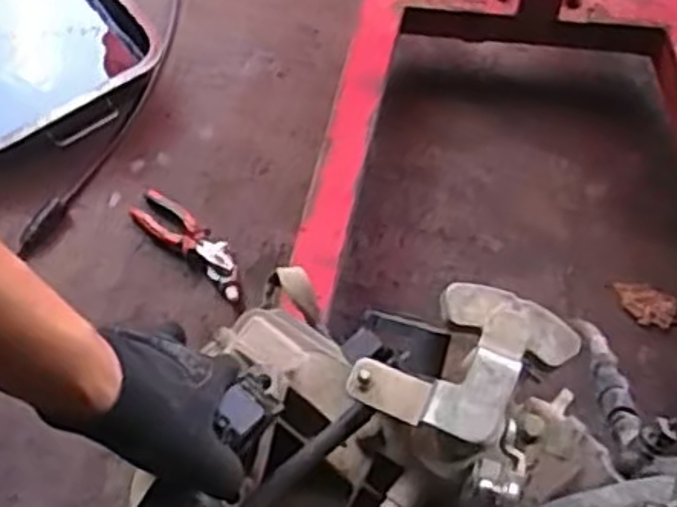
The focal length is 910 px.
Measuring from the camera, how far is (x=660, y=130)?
1550mm

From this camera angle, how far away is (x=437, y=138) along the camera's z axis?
5.217 ft

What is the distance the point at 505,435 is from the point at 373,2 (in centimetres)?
109.2

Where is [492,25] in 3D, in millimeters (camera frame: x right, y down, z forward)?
(261, -387, 1554)

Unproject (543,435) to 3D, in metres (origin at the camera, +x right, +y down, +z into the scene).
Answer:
(0.130, 0.116, 0.585)

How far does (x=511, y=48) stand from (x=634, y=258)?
0.422 metres

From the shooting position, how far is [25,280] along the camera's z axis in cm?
43.1

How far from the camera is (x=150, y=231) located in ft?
4.724

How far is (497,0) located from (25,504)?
1072 millimetres

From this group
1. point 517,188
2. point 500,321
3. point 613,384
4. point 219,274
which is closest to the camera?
point 500,321

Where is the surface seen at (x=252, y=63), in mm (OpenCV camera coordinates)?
(-153, -341, 1626)

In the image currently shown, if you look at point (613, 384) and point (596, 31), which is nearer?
point (613, 384)

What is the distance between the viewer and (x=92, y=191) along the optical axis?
1.483 m

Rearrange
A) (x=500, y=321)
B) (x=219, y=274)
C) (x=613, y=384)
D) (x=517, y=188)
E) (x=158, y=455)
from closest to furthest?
(x=158, y=455) < (x=500, y=321) < (x=613, y=384) < (x=219, y=274) < (x=517, y=188)

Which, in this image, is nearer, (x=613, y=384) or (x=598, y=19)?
(x=613, y=384)

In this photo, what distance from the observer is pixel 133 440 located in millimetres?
478

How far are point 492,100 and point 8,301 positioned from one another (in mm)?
1319

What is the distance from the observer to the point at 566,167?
1.535 m

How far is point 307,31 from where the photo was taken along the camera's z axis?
1.669 m

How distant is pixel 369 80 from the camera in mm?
1466

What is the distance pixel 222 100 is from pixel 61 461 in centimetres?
67.4

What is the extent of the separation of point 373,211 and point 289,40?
0.369m

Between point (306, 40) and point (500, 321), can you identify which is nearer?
point (500, 321)
